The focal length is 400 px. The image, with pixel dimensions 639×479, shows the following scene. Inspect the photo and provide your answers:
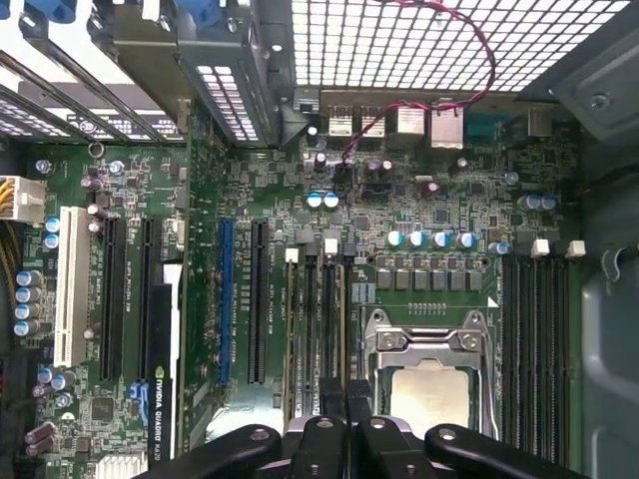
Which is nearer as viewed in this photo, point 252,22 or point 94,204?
point 252,22

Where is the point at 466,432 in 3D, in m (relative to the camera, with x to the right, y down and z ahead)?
(0.039, 0.049, 0.103)

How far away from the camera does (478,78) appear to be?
0.596ft

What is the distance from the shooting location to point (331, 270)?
22.3 centimetres

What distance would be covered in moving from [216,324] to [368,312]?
84mm

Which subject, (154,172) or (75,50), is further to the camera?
(154,172)

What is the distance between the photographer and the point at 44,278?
22.1 cm

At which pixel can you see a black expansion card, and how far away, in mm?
(161, 389), 153 mm

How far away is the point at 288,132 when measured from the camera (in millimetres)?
228

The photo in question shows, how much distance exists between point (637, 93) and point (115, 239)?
25.0cm

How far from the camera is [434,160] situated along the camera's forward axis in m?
0.225

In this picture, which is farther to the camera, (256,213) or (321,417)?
(256,213)

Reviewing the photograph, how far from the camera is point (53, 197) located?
224 millimetres

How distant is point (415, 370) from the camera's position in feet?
0.714

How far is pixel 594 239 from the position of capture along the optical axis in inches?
8.74

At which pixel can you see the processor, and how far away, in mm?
(429, 391), 217 mm

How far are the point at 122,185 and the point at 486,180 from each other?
21.1cm

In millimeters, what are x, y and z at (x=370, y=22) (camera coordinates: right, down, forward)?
(19, -79, 139)

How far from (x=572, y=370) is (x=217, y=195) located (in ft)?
0.726
